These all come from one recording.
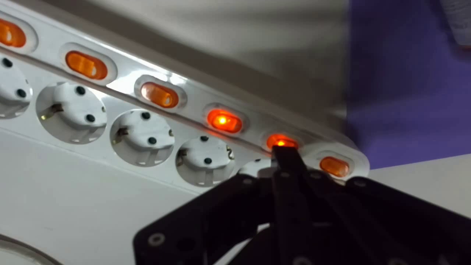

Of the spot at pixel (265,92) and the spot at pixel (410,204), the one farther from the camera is the spot at pixel (265,92).
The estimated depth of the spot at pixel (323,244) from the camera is 8 cm.
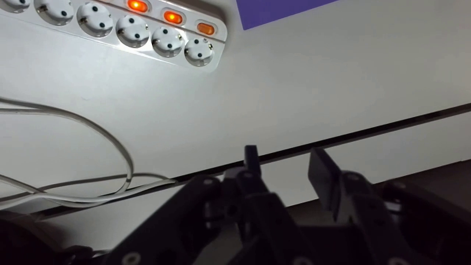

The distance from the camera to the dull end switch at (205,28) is 35 cm.
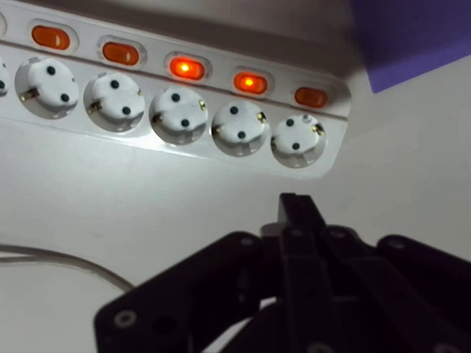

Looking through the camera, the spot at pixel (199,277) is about 10 cm away.
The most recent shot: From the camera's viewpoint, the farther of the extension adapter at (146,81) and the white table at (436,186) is the white table.
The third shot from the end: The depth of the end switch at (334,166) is 19 cm.
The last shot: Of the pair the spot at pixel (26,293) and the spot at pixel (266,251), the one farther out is the spot at pixel (26,293).
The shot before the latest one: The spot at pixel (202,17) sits 34 cm from the camera.
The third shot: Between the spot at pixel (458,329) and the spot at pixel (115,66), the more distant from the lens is the spot at pixel (115,66).
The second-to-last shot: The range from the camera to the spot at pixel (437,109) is 56 cm.
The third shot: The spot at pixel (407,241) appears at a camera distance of 12 cm.
